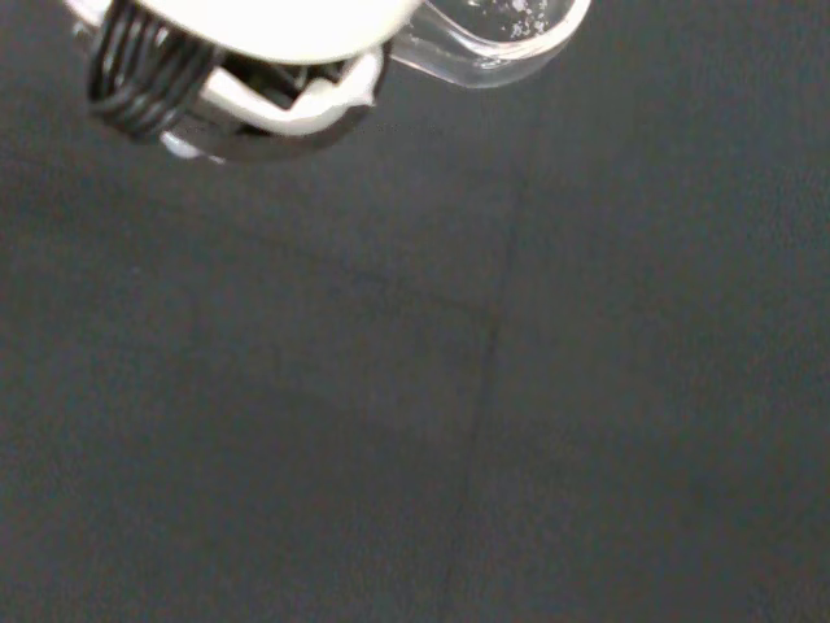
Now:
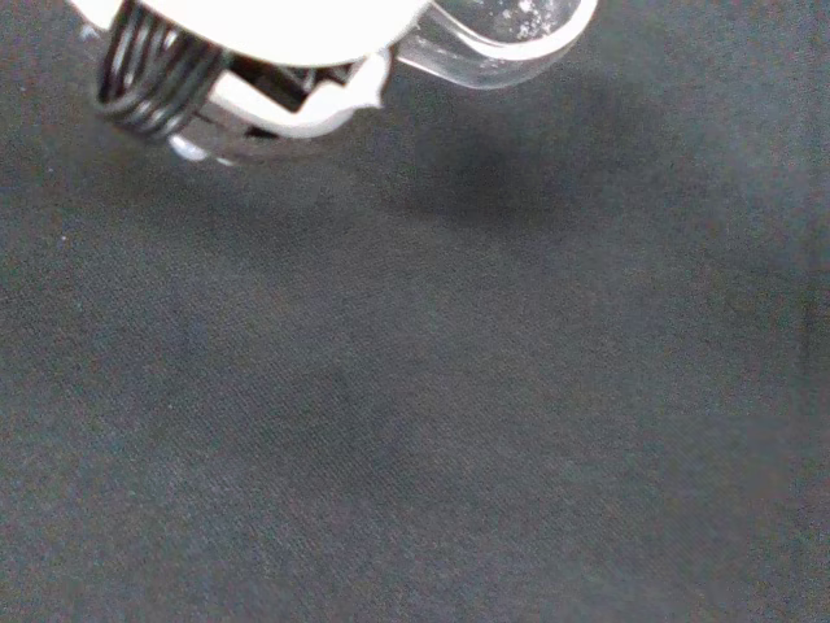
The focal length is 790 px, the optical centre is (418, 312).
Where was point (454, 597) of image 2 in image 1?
[317, 447]
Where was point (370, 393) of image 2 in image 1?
[283, 354]
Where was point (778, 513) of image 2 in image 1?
[469, 420]
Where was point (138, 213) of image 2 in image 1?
[169, 256]
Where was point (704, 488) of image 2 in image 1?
[437, 407]
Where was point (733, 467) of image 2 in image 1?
[451, 399]
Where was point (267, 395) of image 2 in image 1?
[233, 351]
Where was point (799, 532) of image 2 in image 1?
[477, 429]
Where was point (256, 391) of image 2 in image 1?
[227, 349]
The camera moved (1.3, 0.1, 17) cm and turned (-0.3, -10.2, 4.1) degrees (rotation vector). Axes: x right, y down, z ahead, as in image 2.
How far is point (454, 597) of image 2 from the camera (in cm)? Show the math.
In image 1: (317, 447)
Lens distortion: small
With the camera's turn undone = (317, 447) rotated by (0.3, 10.2, -4.1) degrees = (468, 444)
Shift in y = 444 - 597 = -153 px
Pixels from centre = 444 - 312 = 132 px
Depth = (focal length × move down - pixels from centre × move ahead) / shift = (790 × 0.1 - 132 × 17) / (-153) = (79 - 2244) / (-153) = -2165 / (-153) = 14.2 cm
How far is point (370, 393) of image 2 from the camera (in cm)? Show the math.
In image 1: (283, 354)
Lens distortion: small
With the camera's turn undone = (283, 354) rotated by (0.3, 10.2, -4.1) degrees = (428, 354)
Shift in x = 428 - 370 = 58 px
Pixels from centre = 428 - 418 = 10 px
Depth = (focal length × move right - pixels from centre × move ahead) / shift = (790 × 1.3 - 10 × 17) / 58 = (1027 - 170) / 58 = 857 / 58 = 14.8 cm
